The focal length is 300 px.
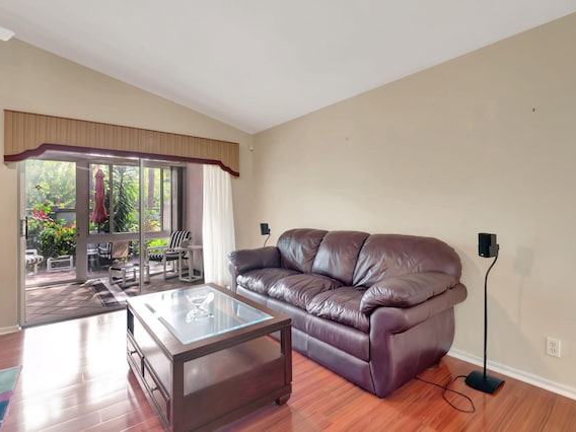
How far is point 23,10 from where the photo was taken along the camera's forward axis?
2.66 metres

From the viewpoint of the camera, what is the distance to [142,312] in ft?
6.98

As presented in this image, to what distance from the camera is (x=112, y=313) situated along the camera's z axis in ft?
11.7

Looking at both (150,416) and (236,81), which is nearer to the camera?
(150,416)

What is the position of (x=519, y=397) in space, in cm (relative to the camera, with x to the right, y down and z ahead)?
(154, 120, 196)

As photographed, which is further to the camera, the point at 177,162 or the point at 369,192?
the point at 177,162

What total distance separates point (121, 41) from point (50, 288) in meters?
3.09

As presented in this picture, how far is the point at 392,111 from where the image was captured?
2.99 m

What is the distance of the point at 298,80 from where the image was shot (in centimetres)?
321

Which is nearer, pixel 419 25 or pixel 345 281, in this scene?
pixel 419 25

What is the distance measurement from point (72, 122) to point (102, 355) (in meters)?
2.58

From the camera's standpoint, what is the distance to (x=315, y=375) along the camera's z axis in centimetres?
222

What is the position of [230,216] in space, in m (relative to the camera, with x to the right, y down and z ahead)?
(-0.92, 0.01, 4.77)

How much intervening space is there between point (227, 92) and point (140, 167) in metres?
1.61

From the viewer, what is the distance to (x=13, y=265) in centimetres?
312

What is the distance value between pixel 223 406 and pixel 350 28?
2779mm

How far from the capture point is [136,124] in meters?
3.83

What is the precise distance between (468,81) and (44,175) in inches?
178

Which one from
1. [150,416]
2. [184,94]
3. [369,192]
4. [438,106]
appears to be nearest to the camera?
[150,416]

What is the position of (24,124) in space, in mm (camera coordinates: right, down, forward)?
(-2776, -967, 3118)

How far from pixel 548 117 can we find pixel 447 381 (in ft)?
6.59

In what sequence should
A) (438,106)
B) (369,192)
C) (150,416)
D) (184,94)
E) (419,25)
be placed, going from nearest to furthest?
(150,416) → (419,25) → (438,106) → (369,192) → (184,94)

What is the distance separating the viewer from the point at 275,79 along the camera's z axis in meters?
3.25
